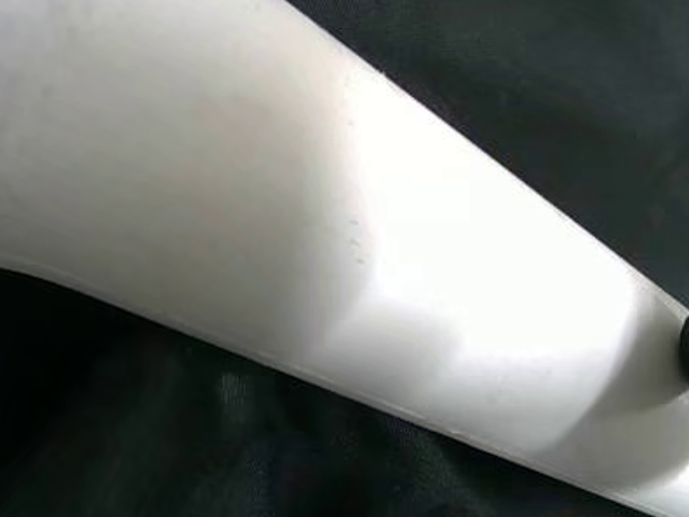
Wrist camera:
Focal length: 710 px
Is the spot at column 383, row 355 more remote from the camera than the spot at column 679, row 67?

no

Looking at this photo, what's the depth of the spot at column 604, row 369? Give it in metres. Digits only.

0.087

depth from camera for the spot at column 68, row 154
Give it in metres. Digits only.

0.060

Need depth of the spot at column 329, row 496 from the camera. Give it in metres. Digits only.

0.099

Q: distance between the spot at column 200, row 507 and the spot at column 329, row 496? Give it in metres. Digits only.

0.032

